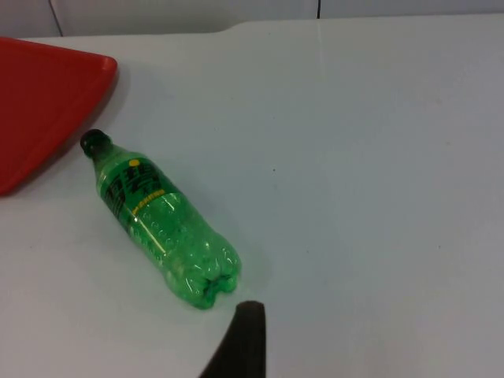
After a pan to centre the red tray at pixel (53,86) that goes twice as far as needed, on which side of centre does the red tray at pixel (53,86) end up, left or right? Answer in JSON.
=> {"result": "right"}
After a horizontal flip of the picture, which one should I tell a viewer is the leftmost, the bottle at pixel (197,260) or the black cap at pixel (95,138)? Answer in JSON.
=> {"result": "the bottle"}
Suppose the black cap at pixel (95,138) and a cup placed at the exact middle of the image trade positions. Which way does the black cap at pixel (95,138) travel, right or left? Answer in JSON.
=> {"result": "right"}
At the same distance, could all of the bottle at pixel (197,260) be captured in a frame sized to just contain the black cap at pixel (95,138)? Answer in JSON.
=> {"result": "no"}
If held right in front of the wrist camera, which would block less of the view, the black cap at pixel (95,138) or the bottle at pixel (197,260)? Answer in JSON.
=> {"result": "the black cap"}
